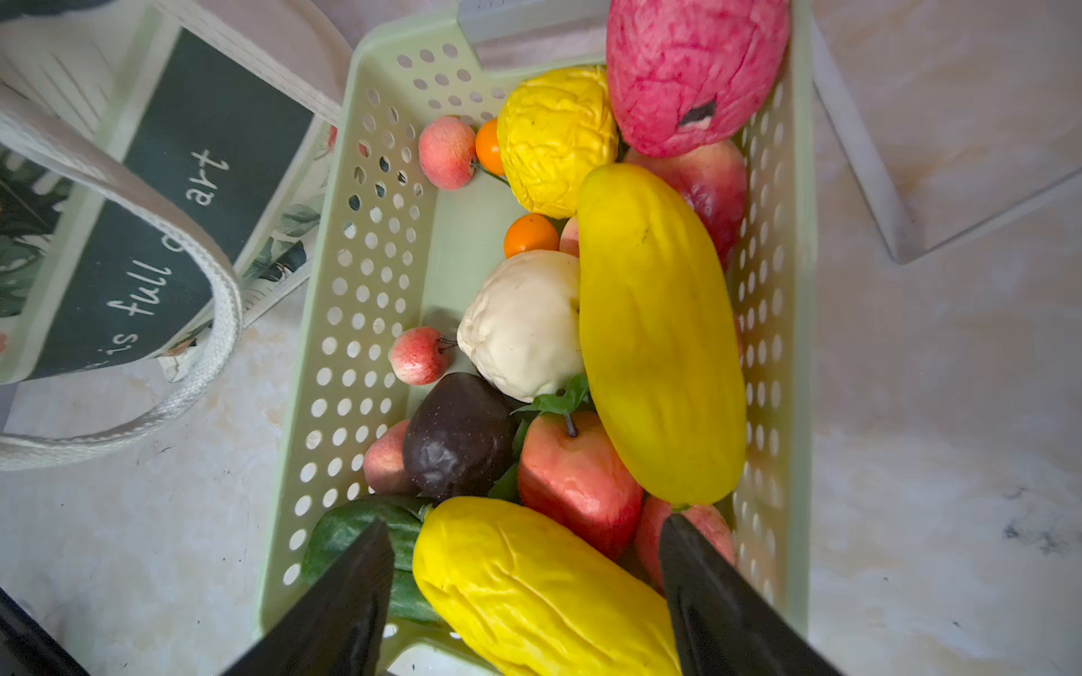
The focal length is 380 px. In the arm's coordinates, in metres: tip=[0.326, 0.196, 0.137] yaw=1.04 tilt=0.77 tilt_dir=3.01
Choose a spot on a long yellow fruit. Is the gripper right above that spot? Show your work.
Long yellow fruit: at (655, 320)
Going straight down, the gripper lands at: (580, 488)
Gap right in the picture ~ 0.035 m
Gap up in the picture ~ 0.057 m
Picture right, in the arm's axes = (cos(yaw), sin(yaw)) = (cos(1.04), sin(1.04)) = (0.506, 0.862)
Picture up, in the arm's axes = (-sin(yaw), cos(yaw)) = (-0.862, 0.506)
Move = gap right * picture right + gap up * picture up = 0.035 * (0.506, 0.862) + 0.057 * (-0.862, 0.506) = (-0.031, 0.059) m
Goal = tip + move = (0.326, 0.196) + (-0.031, 0.059) = (0.295, 0.255) m
Length of the move = sqrt((-0.031)**2 + 0.059**2) = 0.067 m
Lined up (within 0.02 m)? 0.067 >= 0.02, so no
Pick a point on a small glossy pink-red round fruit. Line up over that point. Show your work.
Small glossy pink-red round fruit: at (418, 355)
Going straight down, the gripper lands at: (580, 488)
Gap right in the picture ~ -0.097 m
Gap up in the picture ~ 0.060 m
Picture right, in the arm's axes = (cos(yaw), sin(yaw)) = (cos(1.04), sin(1.04)) = (0.506, 0.862)
Picture up, in the arm's axes = (-sin(yaw), cos(yaw)) = (-0.862, 0.506)
Move = gap right * picture right + gap up * picture up = -0.097 * (0.506, 0.862) + 0.060 * (-0.862, 0.506) = (-0.101, -0.053) m
Goal = tip + move = (0.326, 0.196) + (-0.101, -0.053) = (0.225, 0.143) m
Length of the move = sqrt((-0.101)**2 + (-0.053)**2) = 0.114 m
Lined up before moving (within 0.02 m)? 0.114 >= 0.02, so no
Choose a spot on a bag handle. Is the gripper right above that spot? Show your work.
Bag handle: at (84, 167)
Going straight down, the gripper lands at: (580, 488)
Gap right in the picture ~ -0.154 m
Gap up in the picture ~ 0.111 m
Picture right, in the arm's axes = (cos(yaw), sin(yaw)) = (cos(1.04), sin(1.04)) = (0.506, 0.862)
Picture up, in the arm's axes = (-sin(yaw), cos(yaw)) = (-0.862, 0.506)
Move = gap right * picture right + gap up * picture up = -0.154 * (0.506, 0.862) + 0.111 * (-0.862, 0.506) = (-0.174, -0.077) m
Goal = tip + move = (0.326, 0.196) + (-0.174, -0.077) = (0.152, 0.119) m
Length of the move = sqrt((-0.174)**2 + (-0.077)**2) = 0.190 m
Lined up (within 0.02 m)? 0.190 >= 0.02, so no
